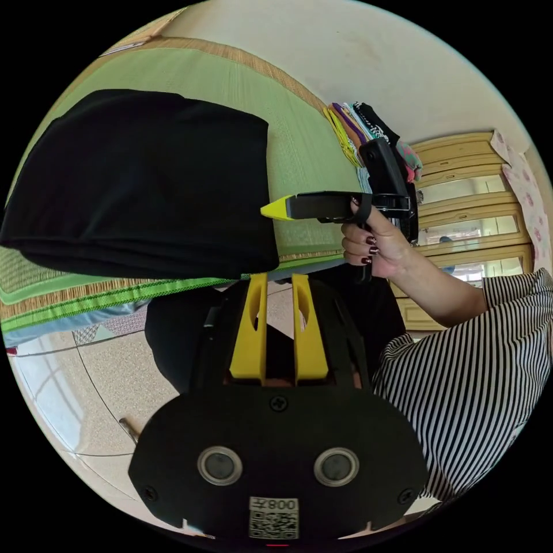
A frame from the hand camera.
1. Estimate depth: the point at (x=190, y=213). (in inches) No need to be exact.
6 in
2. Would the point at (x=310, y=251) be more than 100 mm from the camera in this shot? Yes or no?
yes
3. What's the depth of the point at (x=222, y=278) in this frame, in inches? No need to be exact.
7 in
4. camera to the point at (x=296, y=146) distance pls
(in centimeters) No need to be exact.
34 cm
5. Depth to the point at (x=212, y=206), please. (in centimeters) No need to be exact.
18 cm
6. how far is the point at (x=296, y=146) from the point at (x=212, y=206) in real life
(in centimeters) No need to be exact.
34 cm
